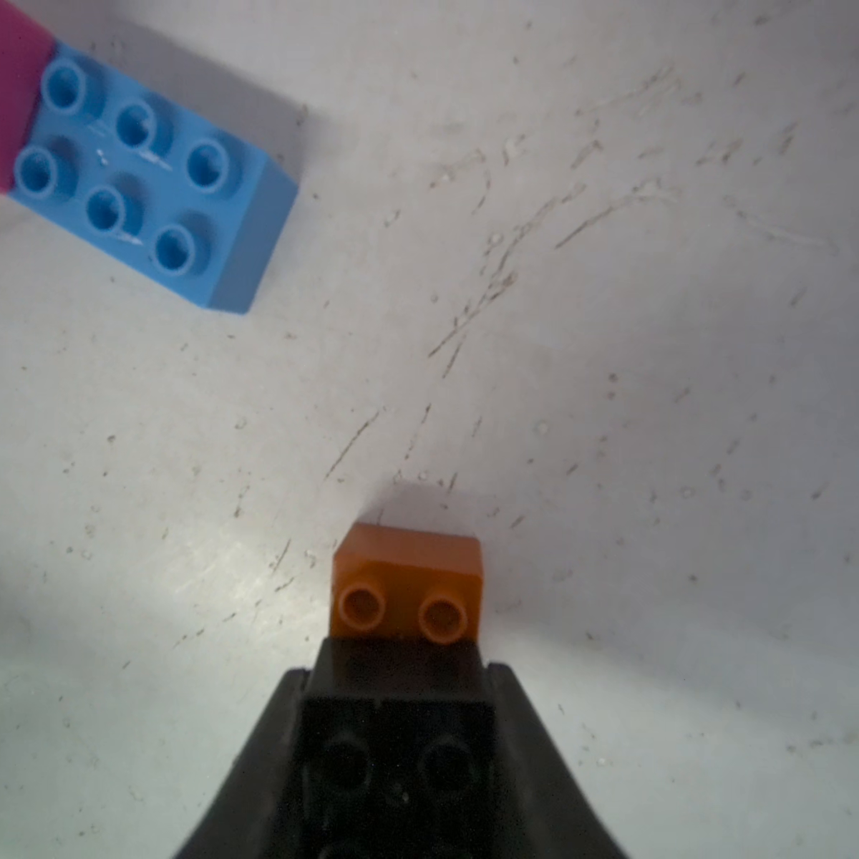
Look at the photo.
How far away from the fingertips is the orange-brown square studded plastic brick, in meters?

approx. 0.021 metres

